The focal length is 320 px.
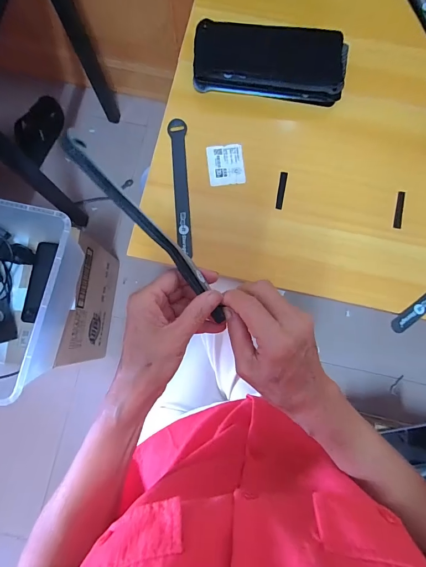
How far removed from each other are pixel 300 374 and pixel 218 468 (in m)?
0.149

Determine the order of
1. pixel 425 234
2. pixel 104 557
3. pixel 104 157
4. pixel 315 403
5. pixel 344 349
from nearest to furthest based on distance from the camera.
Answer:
pixel 104 557
pixel 315 403
pixel 425 234
pixel 344 349
pixel 104 157

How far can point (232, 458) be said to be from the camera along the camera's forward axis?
330 mm

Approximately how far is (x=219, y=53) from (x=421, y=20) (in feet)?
1.029

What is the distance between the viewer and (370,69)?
0.492 m

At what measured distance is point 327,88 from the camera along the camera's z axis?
431 mm

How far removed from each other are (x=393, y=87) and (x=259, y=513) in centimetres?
58.3

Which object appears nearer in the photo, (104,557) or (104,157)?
(104,557)

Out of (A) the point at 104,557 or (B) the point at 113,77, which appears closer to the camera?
(A) the point at 104,557

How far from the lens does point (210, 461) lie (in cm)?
32.4

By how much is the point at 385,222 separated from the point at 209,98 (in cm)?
31.1

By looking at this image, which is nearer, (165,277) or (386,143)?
(165,277)

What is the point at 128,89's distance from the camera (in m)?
0.992

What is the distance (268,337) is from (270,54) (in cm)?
40.9

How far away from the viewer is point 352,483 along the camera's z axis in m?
0.275

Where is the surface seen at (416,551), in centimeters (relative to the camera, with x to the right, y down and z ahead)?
(13.4, 17.6, 20.8)

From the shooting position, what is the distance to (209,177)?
1.429ft

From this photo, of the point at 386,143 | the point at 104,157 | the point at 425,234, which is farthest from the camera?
the point at 104,157

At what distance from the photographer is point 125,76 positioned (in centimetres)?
96.4

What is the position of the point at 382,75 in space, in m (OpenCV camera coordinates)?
(0.261, -0.321, 0.489)

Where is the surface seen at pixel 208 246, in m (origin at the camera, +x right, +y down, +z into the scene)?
(-0.006, -0.050, 0.423)

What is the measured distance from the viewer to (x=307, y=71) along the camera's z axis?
0.432m

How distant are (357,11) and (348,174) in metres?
0.275
